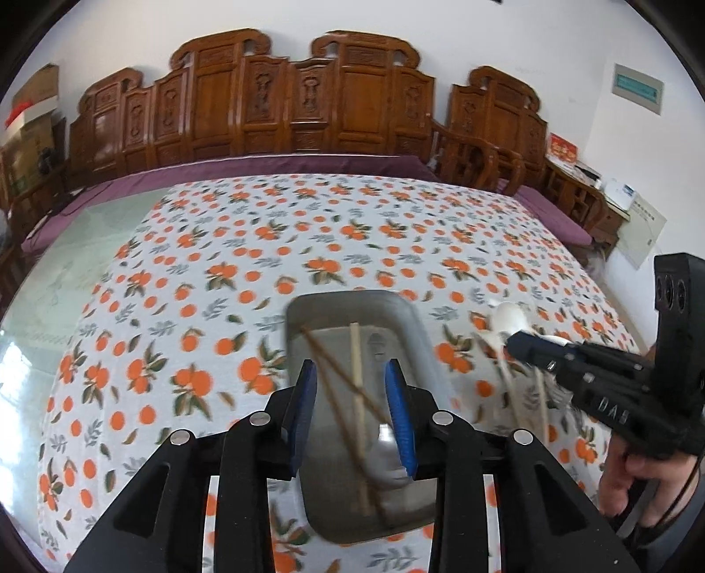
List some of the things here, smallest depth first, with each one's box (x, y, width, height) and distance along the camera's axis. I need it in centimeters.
1. metal spoon: [364, 332, 47, 158], 19.4 cm
2. wooden chopstick: [311, 345, 79, 182], 20.8 cm
3. wooden chopstick: [350, 322, 21, 193], 23.1 cm
4. wooden chopstick: [301, 326, 90, 100], 27.1 cm
5. gray plastic tray: [286, 290, 158, 253], 29.3 cm
6. white spoon: [490, 301, 59, 143], 30.7 cm
7. purple seat cushion: [514, 186, 78, 60], 87.9 cm
8. carved wooden sofa: [447, 66, 158, 180], 104.6 cm
9. purple seat cushion: [22, 154, 418, 103], 106.1 cm

